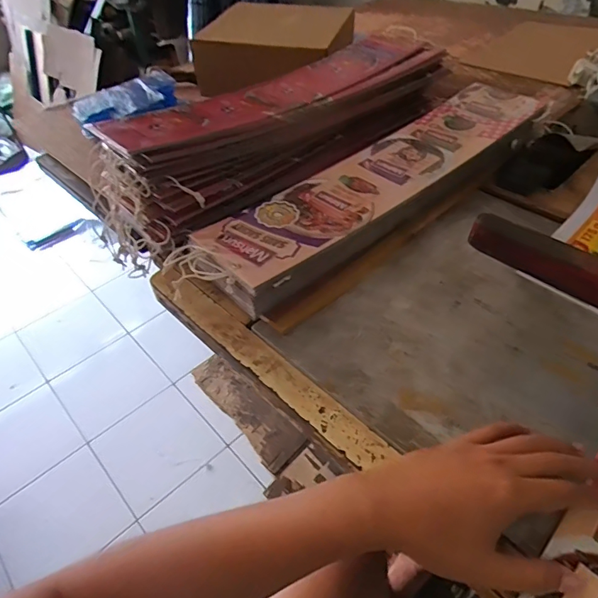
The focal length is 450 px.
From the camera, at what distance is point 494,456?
338 mm

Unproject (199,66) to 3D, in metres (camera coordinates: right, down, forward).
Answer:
(-0.190, -0.443, 0.862)

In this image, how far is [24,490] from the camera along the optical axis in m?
1.321

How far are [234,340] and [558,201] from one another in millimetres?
496

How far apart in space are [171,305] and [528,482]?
399 mm

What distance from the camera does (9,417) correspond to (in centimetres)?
157.3

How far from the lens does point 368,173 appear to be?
0.614 metres

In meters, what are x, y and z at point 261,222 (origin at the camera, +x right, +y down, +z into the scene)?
(-0.045, -0.091, 0.539)

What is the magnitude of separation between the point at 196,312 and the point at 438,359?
0.880 feet

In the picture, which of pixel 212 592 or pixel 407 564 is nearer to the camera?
pixel 212 592

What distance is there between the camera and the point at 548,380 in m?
0.434

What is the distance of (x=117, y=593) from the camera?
330 millimetres

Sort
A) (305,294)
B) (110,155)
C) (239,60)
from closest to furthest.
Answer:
(305,294) < (110,155) < (239,60)

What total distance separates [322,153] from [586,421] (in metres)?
0.484

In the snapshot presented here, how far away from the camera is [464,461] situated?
1.104 ft

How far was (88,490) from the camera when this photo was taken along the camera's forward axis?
143.3 centimetres

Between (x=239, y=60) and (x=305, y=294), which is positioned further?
(x=239, y=60)

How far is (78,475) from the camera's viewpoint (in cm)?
141.9

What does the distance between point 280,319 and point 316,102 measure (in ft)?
1.119

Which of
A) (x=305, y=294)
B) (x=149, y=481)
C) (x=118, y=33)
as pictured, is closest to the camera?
(x=305, y=294)

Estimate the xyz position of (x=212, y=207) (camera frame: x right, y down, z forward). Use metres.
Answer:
(-0.110, -0.116, 0.574)

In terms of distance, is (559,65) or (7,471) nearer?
(559,65)

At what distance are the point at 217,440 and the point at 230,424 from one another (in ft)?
0.225
